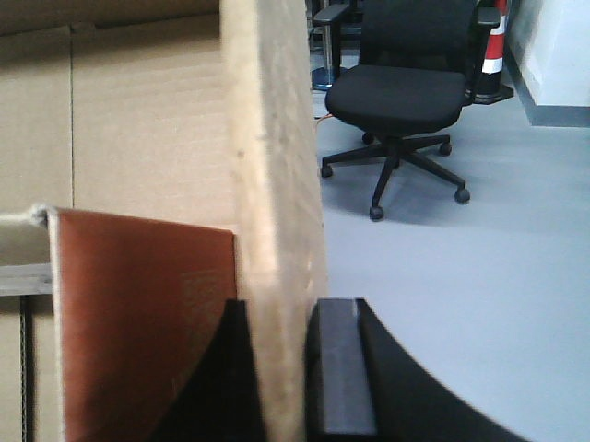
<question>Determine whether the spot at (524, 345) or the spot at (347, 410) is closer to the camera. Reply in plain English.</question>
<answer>Comparing how far the spot at (524, 345) and the spot at (347, 410) are from the camera, the nearer is the spot at (347, 410).</answer>
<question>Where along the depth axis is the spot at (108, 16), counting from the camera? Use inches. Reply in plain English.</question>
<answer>The spot at (108, 16) sits 11.6 inches from the camera.</answer>
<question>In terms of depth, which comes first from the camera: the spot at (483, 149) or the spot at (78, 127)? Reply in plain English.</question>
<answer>Of the spot at (483, 149) and the spot at (78, 127), the one in front from the camera's view is the spot at (78, 127).</answer>
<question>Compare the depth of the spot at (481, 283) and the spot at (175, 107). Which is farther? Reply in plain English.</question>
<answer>Of the spot at (481, 283) and the spot at (175, 107), the camera is farther from the spot at (481, 283).</answer>
